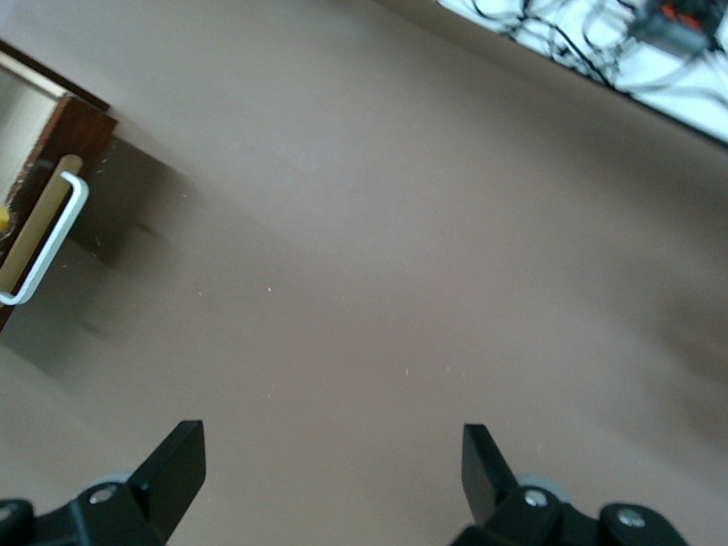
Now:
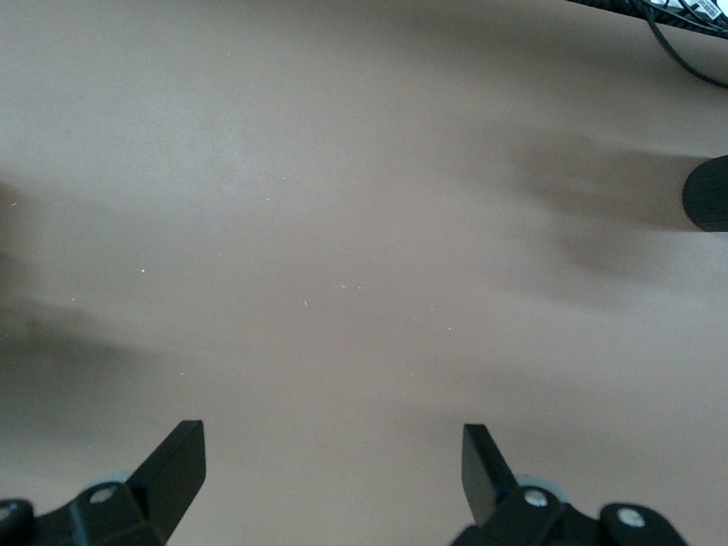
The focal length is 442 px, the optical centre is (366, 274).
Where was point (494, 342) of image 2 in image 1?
[581, 477]
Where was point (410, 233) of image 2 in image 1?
[529, 339]
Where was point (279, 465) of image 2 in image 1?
[326, 517]
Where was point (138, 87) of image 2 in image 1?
[324, 129]
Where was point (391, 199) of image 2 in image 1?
[522, 301]
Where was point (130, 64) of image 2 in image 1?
[325, 108]
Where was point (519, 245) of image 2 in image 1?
[637, 388]
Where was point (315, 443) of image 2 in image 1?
[369, 509]
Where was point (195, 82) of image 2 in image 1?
[375, 139]
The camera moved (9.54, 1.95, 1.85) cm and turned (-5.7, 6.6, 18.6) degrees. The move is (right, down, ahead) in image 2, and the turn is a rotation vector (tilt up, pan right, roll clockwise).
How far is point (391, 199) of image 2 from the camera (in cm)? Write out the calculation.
In image 1: (522, 301)
Lens distortion: small
Without the rotation = (522, 301) rotated by (5.7, -6.6, -18.6) degrees = (462, 216)
Disparity in x = 462 - 391 = 71 px
Pixels from centre = 462 - 366 = 96 px
Depth = (focal length × move right - pixels from centre × move ahead) / disparity = (442 × 9.54 - 96 × 1.85) / 71 = (4216.68 - 177.6) / 71 = 4039.08 / 71 = 56.9 cm
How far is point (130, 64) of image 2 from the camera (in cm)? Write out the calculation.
In image 1: (325, 108)
Lens distortion: small
Without the rotation = (325, 108) rotated by (5.7, -6.6, -18.6) degrees = (209, 84)
Disparity in x = 209 - 130 = 79 px
Pixels from centre = 209 - 366 = -157 px
Depth = (focal length × move right - pixels from centre × move ahead) / disparity = (442 × 9.54 - (-157) × 1.85) / 79 = (4216.68 - (-290.45)) / 79 = 4507.13 / 79 = 57.1 cm
